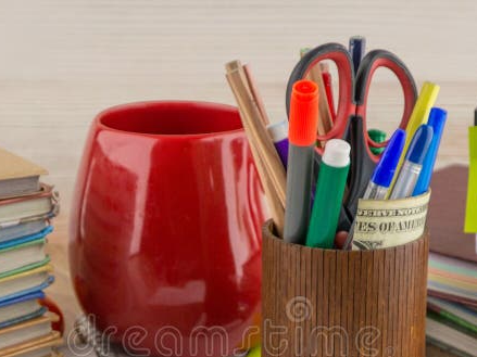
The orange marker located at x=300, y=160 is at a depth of 28 inches.
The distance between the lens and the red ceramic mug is 32 inches.
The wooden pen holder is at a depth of 29 inches.
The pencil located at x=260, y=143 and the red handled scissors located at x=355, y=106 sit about 2 inches from each other.
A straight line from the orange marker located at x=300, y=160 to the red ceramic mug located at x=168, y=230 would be 5 inches long.
